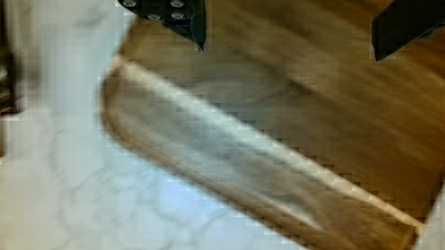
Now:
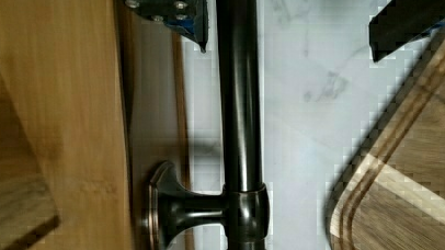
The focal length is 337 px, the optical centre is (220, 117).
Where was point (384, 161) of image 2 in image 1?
[129, 59]
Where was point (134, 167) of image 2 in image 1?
out of view
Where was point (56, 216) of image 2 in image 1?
out of view
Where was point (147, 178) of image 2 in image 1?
out of view
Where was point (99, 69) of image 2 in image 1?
out of view
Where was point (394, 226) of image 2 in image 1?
[141, 104]
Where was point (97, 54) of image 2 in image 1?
out of view
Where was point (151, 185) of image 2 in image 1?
out of view
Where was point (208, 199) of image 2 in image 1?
out of view
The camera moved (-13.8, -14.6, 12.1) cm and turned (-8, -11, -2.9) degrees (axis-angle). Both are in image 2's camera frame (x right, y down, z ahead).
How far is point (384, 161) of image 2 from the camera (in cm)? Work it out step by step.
In image 1: (129, 59)
Lens distortion: small
Corrected for the turn = (129, 59) rotated by (8, 11, 2.9) degrees = (198, 9)
Disparity in x = 198 - 384 = -186 px
Pixels from centre = 198 - 220 = -22 px
Depth = (focal length * move right - pixels from centre * move ahead) / disparity = (337 * (-13.8) - (-22) * 12.1) / (-186) = (-4650.6 - (-266.2)) / (-186) = -4384.4 / (-186) = 23.6 cm
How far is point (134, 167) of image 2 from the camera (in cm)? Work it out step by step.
In image 1: out of view, so can't triangulate
Depth by eye: about 15.2 cm
